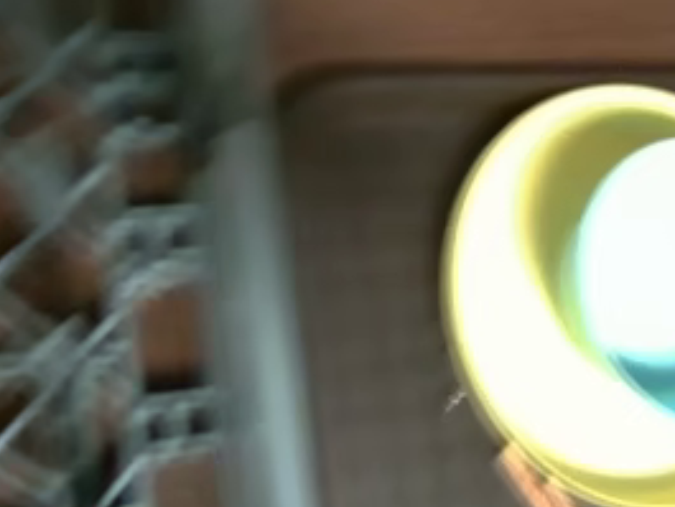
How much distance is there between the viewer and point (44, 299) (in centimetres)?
30.2

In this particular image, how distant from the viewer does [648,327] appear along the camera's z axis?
1.175 ft

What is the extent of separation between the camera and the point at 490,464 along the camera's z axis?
332mm

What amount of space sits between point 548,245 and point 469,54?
9.5cm

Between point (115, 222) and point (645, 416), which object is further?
point (645, 416)

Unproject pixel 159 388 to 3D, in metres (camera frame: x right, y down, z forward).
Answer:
(-0.062, 0.049, 0.308)

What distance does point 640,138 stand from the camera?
1.174 feet

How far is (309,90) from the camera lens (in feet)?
1.143

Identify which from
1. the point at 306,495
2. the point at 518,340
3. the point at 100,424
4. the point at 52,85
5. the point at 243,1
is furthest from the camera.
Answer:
the point at 518,340

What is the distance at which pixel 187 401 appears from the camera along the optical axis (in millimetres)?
303

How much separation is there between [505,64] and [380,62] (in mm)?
59

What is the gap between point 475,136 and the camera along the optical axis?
359 millimetres

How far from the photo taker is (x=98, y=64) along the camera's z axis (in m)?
0.323

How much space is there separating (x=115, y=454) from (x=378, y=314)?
0.358 feet

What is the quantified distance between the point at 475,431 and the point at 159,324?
0.130m

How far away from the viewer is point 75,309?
0.304 m

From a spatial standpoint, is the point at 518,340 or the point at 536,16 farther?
the point at 536,16

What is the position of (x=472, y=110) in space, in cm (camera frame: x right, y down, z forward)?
(6.0, -6.2, 36.0)

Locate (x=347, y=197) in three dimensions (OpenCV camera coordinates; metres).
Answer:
(0.006, -0.023, 0.342)

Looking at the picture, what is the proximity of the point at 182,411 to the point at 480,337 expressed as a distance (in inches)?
4.73

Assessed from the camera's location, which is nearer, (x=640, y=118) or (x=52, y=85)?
(x=52, y=85)

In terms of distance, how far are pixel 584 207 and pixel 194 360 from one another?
0.565 feet

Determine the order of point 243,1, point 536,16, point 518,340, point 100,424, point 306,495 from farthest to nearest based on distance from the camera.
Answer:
point 536,16 → point 518,340 → point 100,424 → point 243,1 → point 306,495
